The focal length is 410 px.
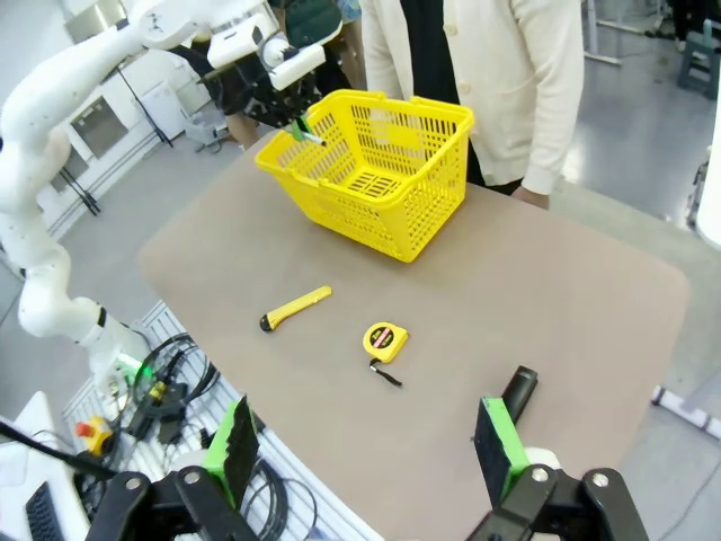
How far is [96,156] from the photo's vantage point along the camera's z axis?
11.842 ft

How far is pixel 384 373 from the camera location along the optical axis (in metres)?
0.60

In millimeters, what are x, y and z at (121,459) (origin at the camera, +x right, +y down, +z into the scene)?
(-586, 439, 814)

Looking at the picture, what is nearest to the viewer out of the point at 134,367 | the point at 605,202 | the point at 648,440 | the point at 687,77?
the point at 134,367

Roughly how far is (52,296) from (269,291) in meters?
0.49

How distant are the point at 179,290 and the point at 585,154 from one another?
83.95 inches

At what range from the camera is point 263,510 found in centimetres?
66.6

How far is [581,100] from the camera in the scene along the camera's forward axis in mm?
2290

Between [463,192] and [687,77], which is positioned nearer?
[463,192]

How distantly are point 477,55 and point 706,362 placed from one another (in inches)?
56.45

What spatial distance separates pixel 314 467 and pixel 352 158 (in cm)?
65.1

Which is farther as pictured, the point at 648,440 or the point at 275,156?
the point at 648,440

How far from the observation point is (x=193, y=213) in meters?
1.07

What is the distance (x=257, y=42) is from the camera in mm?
445

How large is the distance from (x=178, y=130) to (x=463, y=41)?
4.23 m

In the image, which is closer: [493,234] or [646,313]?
[646,313]

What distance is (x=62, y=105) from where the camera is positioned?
1.564 ft

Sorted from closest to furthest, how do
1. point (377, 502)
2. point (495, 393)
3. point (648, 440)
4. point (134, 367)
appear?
point (377, 502) < point (495, 393) < point (134, 367) < point (648, 440)

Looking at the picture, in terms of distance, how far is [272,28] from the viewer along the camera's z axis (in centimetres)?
46.2

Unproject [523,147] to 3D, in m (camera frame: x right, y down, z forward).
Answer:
(0.349, -0.285, 0.804)

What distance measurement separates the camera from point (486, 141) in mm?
799

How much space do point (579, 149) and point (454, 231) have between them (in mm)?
1806

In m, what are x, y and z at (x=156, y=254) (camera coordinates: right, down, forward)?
(-0.555, -0.069, 1.015)
